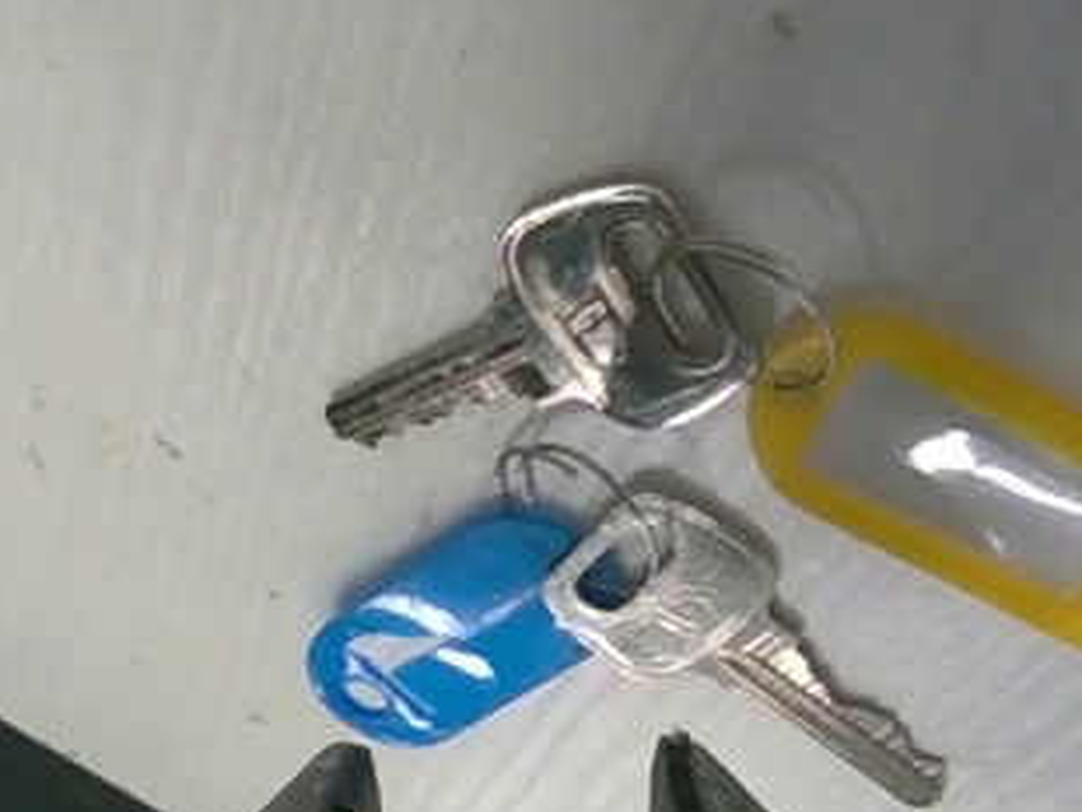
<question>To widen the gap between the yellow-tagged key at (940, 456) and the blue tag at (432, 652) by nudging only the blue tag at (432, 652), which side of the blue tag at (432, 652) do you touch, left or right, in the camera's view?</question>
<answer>right</answer>
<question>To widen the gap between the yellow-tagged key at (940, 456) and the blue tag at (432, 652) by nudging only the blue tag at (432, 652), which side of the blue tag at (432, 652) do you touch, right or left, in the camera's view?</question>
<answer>right</answer>
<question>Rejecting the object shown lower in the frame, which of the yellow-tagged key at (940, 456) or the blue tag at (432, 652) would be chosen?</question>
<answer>the yellow-tagged key</answer>
